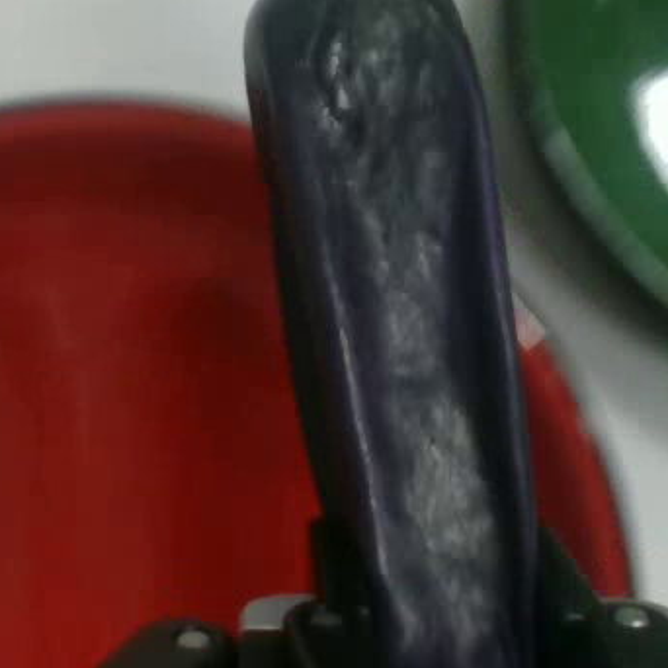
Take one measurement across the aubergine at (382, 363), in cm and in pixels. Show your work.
Actual size ≈ 3.2 cm
Opposite edges: (293, 376), (516, 344)
Size in the image = √((516 − 293)² + (376 − 344)²) = 225 px
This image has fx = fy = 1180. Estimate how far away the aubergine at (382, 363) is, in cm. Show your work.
Distance from the camera = focal length × actual size / size in the image = 1180 × 3.2 / 225 = 16.8 cm
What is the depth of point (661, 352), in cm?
29.8
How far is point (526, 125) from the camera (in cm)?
30.5
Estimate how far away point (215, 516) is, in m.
0.299
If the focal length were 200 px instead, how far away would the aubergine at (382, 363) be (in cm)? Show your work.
Distance from the camera = focal length × actual size / size in the image = 200 × 3.2 / 225 = 2.8 cm
